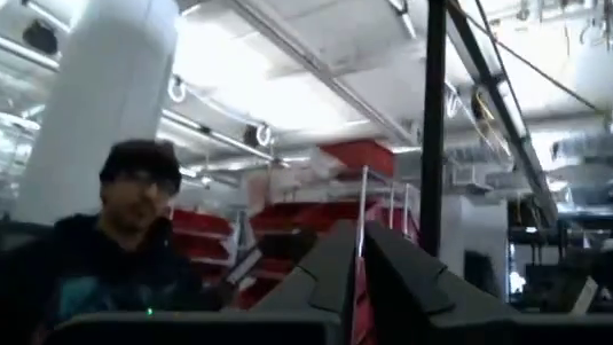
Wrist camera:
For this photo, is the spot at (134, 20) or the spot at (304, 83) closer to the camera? the spot at (134, 20)
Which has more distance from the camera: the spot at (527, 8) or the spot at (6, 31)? the spot at (6, 31)
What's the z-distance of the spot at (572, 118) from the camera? 2.91 meters
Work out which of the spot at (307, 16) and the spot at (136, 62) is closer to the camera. the spot at (136, 62)
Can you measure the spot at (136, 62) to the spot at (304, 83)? 1.67 meters
